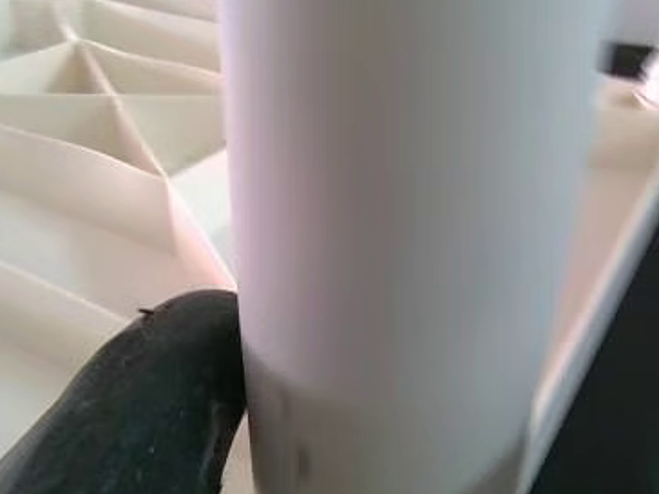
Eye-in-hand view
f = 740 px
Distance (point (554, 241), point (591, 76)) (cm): 1.7
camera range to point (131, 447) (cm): 6.7
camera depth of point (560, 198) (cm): 6.8
